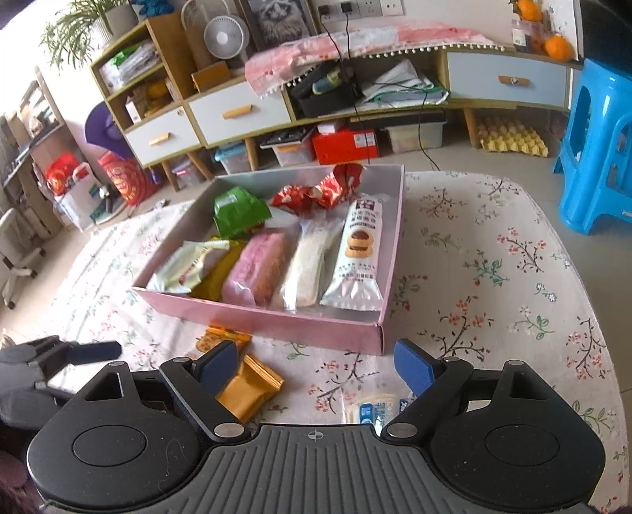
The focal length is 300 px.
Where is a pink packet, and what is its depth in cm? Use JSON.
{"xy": [251, 284], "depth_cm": 24.4}
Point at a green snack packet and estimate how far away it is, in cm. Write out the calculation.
Location: (240, 211)
Edges: (214, 222), (259, 199)
Apparent size = sqrt((259 - 214)^2 + (222 - 199)^2) = 51 px
True size: about 5.0 cm
Depth = focal length * true size / apparent size = 300 * 5.0 / 51 = 29.4 cm
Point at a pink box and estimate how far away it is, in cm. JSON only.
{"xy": [326, 327], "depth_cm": 19.4}
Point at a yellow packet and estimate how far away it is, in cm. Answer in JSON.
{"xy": [255, 382], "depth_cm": 20.7}
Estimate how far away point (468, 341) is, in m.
0.194
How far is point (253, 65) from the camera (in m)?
0.795
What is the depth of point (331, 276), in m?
0.247
